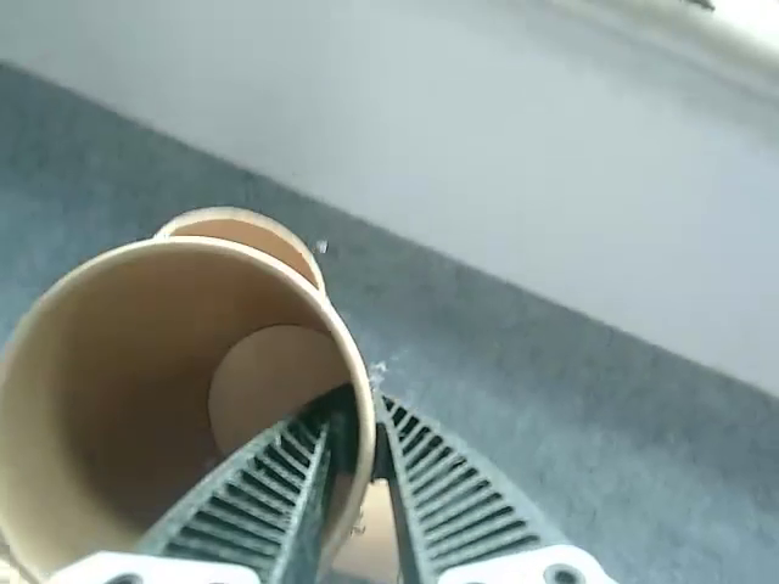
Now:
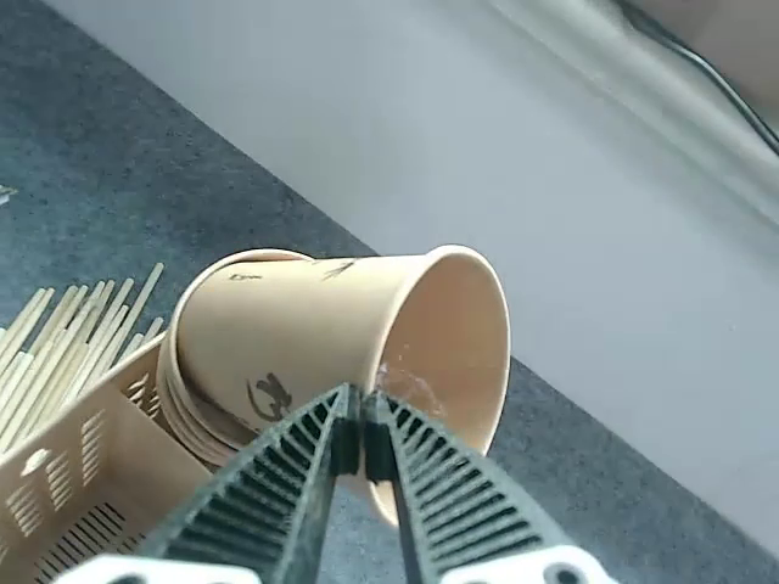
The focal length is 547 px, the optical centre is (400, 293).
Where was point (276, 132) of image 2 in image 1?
[219, 117]
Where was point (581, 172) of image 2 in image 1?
[513, 75]
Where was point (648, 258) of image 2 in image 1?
[600, 145]
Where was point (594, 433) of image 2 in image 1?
[596, 335]
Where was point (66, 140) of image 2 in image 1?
[22, 173]
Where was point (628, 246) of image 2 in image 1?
[578, 138]
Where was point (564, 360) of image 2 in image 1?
[550, 271]
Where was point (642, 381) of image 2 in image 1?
[628, 272]
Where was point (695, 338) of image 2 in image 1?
[666, 214]
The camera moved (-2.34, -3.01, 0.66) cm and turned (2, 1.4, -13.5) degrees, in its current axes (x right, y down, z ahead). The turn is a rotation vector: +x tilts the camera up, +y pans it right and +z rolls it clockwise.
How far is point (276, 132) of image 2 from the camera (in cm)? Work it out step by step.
In image 1: (219, 117)
Lens distortion: small
Corrected for the turn = (219, 117) rotated by (-2, -1.4, 13.5) degrees = (250, 98)
Shift in y = 98 - 132 = -34 px
Pixels from centre = 98 - 293 = -195 px
Depth = (focal length * move down - pixels from centre * move ahead) / shift = (547 * (-3.01) - (-195) * 0.66) / (-34) = (-1646.47 - (-128.7)) / (-34) = -1517.77 / (-34) = 44.6 cm
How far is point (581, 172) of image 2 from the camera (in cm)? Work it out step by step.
In image 1: (513, 75)
Lens distortion: small
Corrected for the turn = (513, 75) rotated by (-2, -1.4, 13.5) degrees = (543, 128)
Shift in y = 128 - 172 = -44 px
Pixels from centre = 128 - 293 = -165 px
Depth = (focal length * move down - pixels from centre * move ahead) / shift = (547 * (-3.01) - (-165) * 0.66) / (-44) = (-1646.47 - (-108.9)) / (-44) = -1537.57 / (-44) = 34.9 cm
